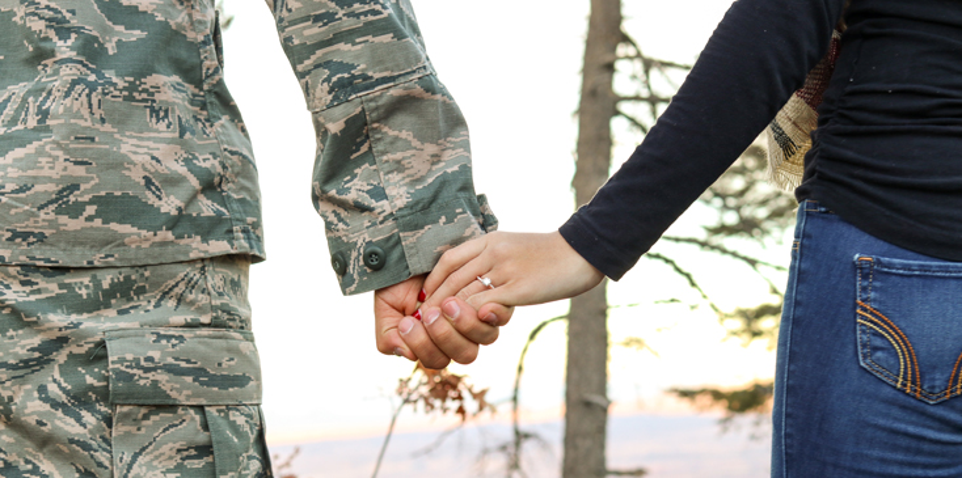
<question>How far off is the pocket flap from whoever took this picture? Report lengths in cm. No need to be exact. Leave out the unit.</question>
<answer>100</answer>
